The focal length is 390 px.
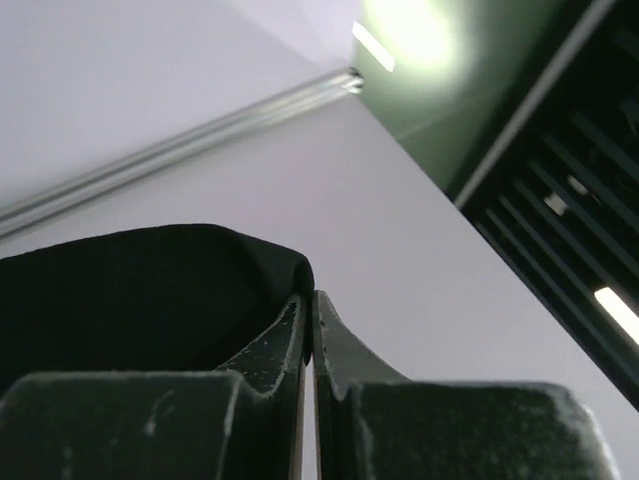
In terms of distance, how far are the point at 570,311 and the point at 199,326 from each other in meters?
2.00

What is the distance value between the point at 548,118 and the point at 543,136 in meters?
0.08

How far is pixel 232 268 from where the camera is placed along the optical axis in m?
0.18

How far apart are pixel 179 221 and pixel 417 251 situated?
0.33m

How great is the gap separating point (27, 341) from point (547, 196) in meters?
1.90

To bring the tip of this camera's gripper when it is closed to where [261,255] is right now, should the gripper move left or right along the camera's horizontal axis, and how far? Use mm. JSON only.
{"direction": "left", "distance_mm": 22}

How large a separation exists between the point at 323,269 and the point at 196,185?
0.735ft

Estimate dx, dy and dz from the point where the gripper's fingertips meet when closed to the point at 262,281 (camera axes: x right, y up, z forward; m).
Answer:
(-0.022, 0.003, 0.025)

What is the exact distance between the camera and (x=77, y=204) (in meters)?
0.53

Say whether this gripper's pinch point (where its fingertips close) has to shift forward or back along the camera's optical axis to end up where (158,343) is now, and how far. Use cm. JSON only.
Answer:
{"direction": "forward", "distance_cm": 3.7}

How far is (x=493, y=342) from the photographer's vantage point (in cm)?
47.6

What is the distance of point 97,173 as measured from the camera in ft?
1.76

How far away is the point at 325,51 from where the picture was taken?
588 millimetres

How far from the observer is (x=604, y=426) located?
0.43m

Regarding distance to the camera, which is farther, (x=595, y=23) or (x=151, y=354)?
(x=595, y=23)

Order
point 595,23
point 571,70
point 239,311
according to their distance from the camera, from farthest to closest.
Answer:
point 571,70 > point 595,23 > point 239,311

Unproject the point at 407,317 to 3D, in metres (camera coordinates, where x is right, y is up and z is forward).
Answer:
(0.110, -0.092, 0.486)

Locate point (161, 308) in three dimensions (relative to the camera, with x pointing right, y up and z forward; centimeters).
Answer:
(-7.6, -3.1, 18.7)

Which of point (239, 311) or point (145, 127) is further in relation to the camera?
point (145, 127)

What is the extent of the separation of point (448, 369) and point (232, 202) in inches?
14.07

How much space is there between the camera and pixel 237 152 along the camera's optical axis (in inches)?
23.39

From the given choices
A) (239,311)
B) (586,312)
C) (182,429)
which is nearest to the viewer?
(182,429)

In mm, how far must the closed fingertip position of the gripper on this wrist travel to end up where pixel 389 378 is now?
78

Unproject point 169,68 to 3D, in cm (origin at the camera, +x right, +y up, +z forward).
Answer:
(-18.4, 21.4, 47.5)

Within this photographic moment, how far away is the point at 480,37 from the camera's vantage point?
105.4 centimetres

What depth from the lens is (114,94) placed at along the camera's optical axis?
0.46 metres

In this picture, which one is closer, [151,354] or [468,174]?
[151,354]
